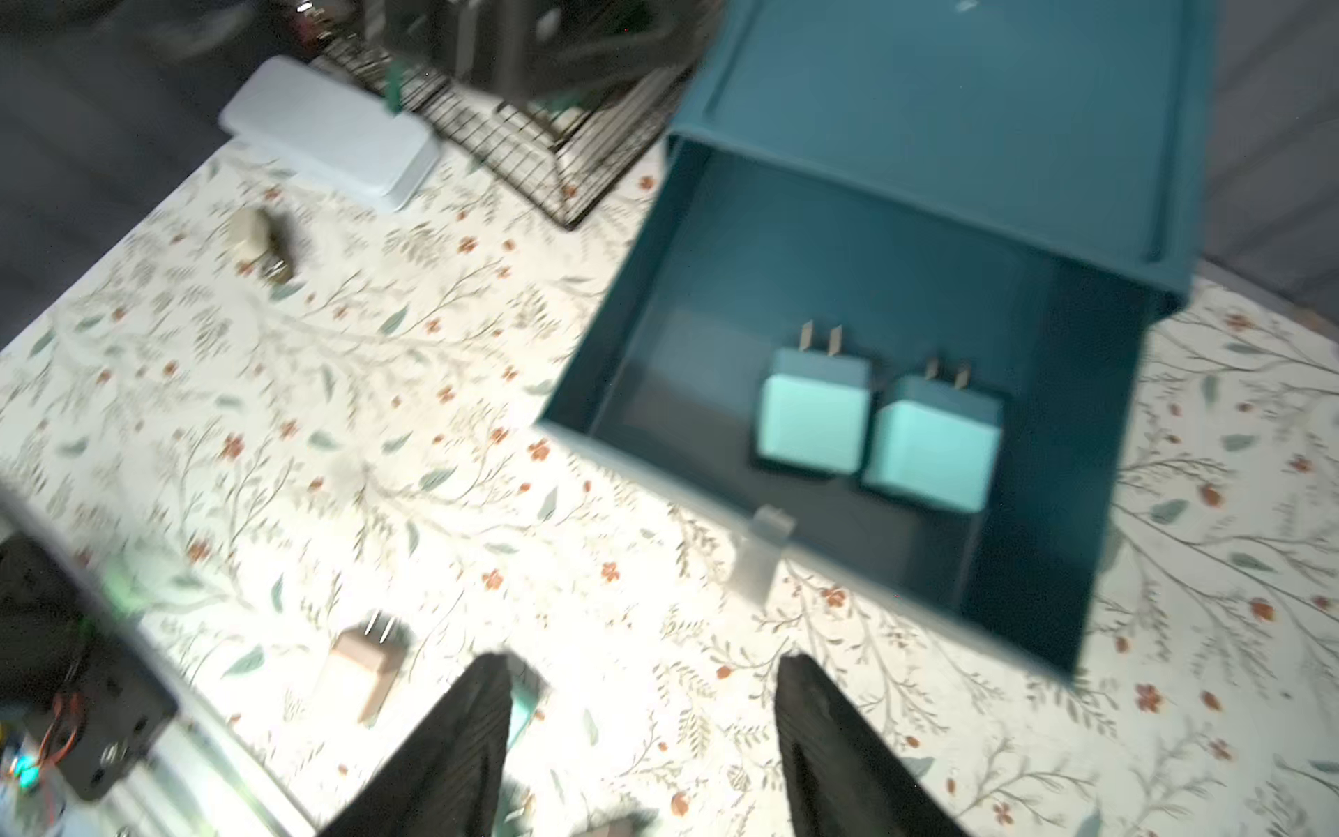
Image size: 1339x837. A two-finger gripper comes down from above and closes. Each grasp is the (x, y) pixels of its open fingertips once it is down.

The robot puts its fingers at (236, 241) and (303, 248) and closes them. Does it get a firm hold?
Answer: Yes

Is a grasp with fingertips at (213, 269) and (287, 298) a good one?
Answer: No

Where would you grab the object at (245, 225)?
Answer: [[268, 287], [273, 209]]

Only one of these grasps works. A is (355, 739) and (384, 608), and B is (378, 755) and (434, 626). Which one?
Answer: A

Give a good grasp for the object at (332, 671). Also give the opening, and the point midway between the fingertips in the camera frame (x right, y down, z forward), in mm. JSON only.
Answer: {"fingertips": [[319, 637], [418, 704]], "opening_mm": 89, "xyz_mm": [-201, 170, 331]}

